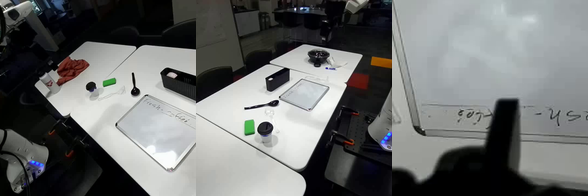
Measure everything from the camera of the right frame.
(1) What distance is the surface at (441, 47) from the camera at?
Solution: Roughly 72.5 centimetres
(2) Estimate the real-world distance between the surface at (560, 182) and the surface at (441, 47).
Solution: Roughly 29.2 centimetres
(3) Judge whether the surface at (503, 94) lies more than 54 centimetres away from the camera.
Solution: Yes
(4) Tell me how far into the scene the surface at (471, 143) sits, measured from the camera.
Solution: Roughly 80.0 centimetres
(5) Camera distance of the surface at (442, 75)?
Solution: Roughly 75.0 centimetres
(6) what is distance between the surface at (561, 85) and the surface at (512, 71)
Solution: Roughly 7.4 centimetres
